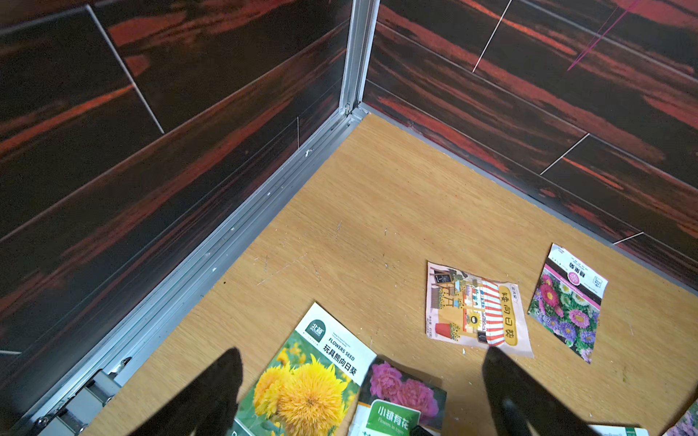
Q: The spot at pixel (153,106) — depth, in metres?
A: about 0.252 m
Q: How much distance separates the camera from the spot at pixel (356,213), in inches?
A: about 17.9 in
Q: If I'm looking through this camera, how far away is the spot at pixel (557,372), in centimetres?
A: about 37.8 cm
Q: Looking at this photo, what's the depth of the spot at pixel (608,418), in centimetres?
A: about 35.8 cm
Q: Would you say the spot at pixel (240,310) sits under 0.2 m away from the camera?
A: nope
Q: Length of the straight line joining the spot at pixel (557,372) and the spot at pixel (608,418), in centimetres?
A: about 8.1 cm
